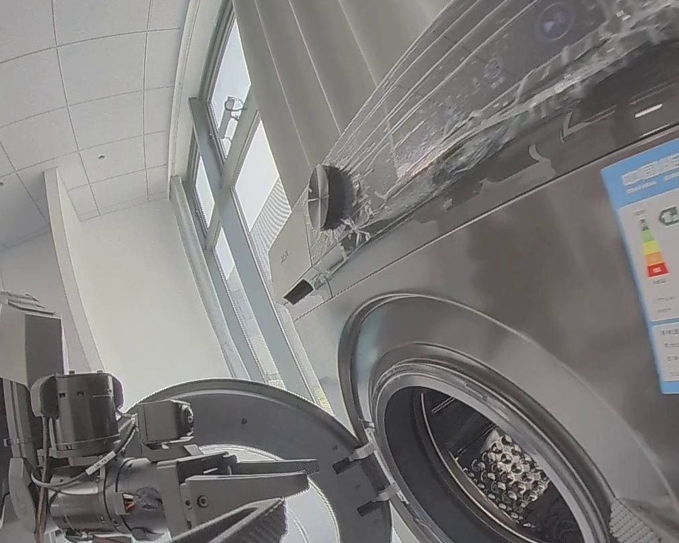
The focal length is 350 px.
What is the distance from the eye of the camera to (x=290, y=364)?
2.760 meters

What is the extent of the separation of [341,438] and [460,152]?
0.413m

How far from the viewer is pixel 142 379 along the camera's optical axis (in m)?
3.316

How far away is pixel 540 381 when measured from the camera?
0.599ft

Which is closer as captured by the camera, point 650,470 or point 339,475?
point 650,470

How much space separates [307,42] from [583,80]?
110.2 cm

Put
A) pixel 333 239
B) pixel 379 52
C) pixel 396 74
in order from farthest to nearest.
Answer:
pixel 379 52 > pixel 333 239 > pixel 396 74

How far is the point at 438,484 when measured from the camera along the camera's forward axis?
42.9cm

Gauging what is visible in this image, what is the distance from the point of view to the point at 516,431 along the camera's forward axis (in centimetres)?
20.6

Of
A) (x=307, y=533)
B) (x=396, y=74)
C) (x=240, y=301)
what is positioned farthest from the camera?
(x=240, y=301)

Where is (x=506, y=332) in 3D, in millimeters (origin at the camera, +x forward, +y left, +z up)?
(193, -100, -36)

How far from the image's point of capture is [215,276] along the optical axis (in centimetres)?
386.8

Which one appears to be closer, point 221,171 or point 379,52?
point 379,52

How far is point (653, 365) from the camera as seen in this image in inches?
4.40

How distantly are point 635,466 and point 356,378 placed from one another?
343 mm

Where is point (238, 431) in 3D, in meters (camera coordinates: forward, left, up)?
(0.444, 0.142, -0.203)

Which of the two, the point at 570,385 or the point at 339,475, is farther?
the point at 339,475

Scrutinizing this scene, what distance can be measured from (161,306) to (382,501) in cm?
375.3

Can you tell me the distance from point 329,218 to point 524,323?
0.616ft

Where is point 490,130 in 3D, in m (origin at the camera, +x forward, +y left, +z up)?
(0.157, -0.069, 0.071)

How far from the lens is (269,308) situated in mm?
2809

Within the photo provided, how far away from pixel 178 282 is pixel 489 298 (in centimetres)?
407.3

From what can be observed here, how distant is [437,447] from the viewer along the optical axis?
1.509 feet
